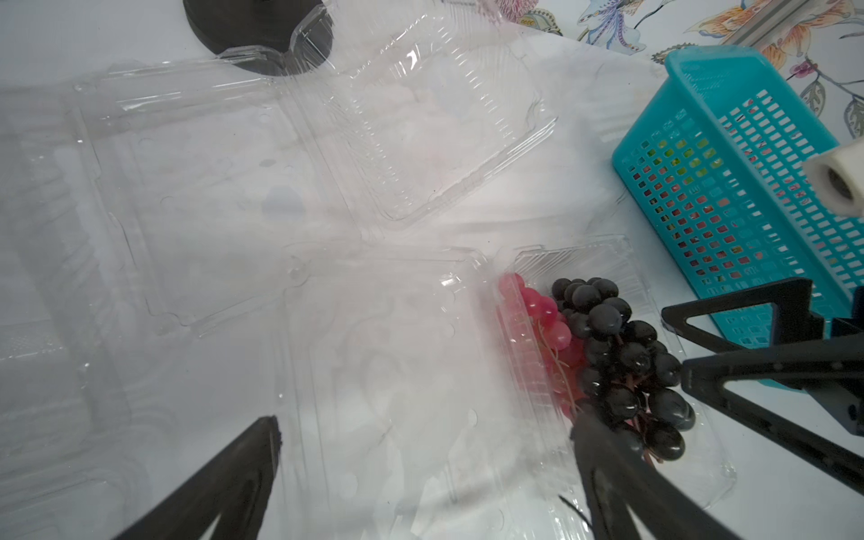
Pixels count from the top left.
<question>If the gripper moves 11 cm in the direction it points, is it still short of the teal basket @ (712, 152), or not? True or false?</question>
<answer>True.</answer>
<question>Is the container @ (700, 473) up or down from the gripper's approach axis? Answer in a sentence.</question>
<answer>In gripper coordinates, the vertical direction toward the container @ (700, 473) is down.</answer>
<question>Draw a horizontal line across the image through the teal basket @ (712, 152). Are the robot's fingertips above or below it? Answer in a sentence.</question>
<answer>In the image, the robot's fingertips are below the teal basket @ (712, 152).</answer>
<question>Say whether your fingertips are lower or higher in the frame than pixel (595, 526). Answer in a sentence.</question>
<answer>The fingertips are higher in the frame.</answer>
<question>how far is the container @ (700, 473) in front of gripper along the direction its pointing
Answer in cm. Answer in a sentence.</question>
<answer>The approach-axis offset between the TCP and the container @ (700, 473) is 8.8 cm.</answer>
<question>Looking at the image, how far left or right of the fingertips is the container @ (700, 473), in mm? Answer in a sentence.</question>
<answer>The arm's lateral step to align the jaws with the container @ (700, 473) is 227 mm right.</answer>
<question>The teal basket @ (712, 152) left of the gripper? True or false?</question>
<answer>False.</answer>
